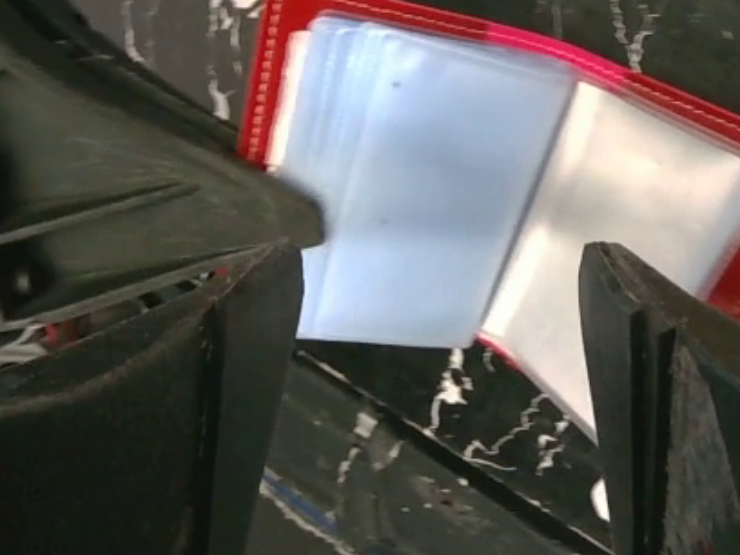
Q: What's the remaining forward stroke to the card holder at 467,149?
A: 4.9 cm
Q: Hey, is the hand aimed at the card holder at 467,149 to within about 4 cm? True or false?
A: true
